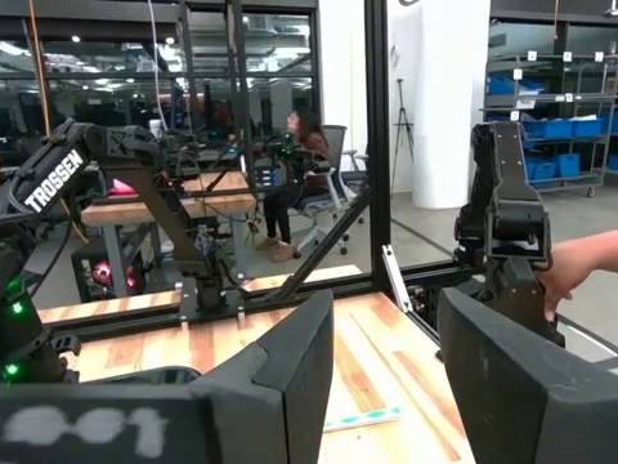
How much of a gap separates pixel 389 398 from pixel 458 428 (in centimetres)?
10.3

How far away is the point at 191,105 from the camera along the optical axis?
12.380 feet

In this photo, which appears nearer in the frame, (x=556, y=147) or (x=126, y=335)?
(x=126, y=335)

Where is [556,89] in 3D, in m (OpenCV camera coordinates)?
(2.986, -1.720, 4.737)

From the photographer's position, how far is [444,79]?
4357 millimetres

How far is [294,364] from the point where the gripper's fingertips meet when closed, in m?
0.048

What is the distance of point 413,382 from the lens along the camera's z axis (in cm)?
60.7

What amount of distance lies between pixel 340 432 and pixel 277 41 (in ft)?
15.829

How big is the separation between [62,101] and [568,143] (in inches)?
218.80

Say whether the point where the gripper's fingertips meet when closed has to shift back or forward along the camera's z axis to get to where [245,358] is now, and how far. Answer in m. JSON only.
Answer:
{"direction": "back", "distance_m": 0.038}

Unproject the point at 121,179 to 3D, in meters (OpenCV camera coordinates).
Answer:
(-0.265, -0.074, 0.625)

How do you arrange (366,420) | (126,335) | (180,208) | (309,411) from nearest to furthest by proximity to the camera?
(309,411)
(366,420)
(180,208)
(126,335)

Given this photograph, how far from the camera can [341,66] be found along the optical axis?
4618 mm

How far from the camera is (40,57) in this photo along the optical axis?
3977mm

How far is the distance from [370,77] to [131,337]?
0.669 m

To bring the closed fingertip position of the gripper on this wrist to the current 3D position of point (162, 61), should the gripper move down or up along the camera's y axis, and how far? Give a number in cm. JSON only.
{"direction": "up", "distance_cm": 162.5}

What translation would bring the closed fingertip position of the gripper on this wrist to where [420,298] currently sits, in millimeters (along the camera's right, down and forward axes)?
(240, 135, 848)

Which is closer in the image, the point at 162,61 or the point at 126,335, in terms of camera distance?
the point at 126,335

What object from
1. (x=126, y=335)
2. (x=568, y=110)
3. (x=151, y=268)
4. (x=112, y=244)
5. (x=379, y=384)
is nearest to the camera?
(x=379, y=384)

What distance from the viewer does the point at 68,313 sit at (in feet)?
2.993

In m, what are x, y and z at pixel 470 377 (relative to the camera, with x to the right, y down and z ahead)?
(0.033, 0.030, 0.082)

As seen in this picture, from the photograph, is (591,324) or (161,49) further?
(161,49)

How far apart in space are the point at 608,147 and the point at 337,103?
3.306 m

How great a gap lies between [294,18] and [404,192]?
2.348m

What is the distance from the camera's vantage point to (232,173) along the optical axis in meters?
2.768

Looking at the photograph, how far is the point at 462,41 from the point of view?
168.75 inches

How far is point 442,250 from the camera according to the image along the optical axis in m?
3.464
